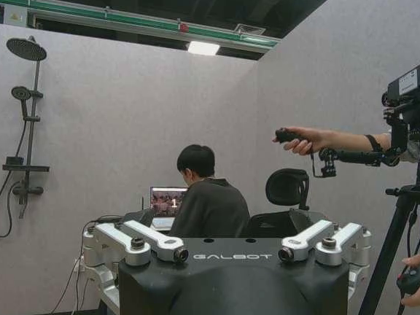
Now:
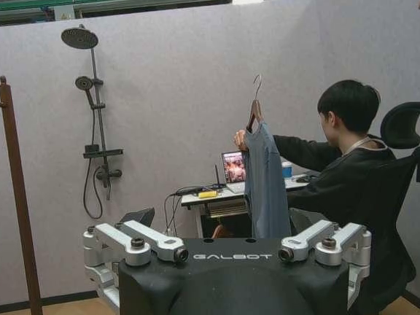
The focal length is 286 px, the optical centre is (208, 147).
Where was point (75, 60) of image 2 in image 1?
[16, 68]
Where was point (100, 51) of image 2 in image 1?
[46, 65]
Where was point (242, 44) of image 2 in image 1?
[188, 89]
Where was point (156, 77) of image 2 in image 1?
[100, 102]
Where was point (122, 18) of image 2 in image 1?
[76, 39]
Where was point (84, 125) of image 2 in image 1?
[12, 135]
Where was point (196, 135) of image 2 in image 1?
[129, 165]
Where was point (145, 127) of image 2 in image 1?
[78, 148]
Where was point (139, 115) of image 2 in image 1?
[75, 135]
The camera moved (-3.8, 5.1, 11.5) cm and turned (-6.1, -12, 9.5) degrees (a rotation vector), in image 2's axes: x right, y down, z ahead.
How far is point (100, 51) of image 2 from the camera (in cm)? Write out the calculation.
In image 1: (46, 65)
Lens distortion: small
Without the rotation = (46, 65) rotated by (6.1, 12, -9.5) degrees = (101, 62)
Parallax in y = 62 - 51 = 11 px
Pixels from centre = 62 - 147 = -85 px
Depth = (focal length * move down - pixels from centre * move ahead) / parallax = (286 * 5.1 - (-85) * 11.5) / 11 = (1458.6 - (-977.5)) / 11 = 2436.1 / 11 = 221.5 cm
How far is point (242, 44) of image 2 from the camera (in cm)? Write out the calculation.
In image 1: (188, 89)
Lens distortion: small
Without the rotation = (188, 89) rotated by (6.1, 12, -9.5) degrees = (236, 55)
Parallax in y = 55 - 44 = 11 px
Pixels from centre = 55 - 147 = -92 px
Depth = (focal length * move down - pixels from centre * move ahead) / parallax = (286 * 5.1 - (-92) * 11.5) / 11 = (1458.6 - (-1058)) / 11 = 2516.6 / 11 = 228.8 cm
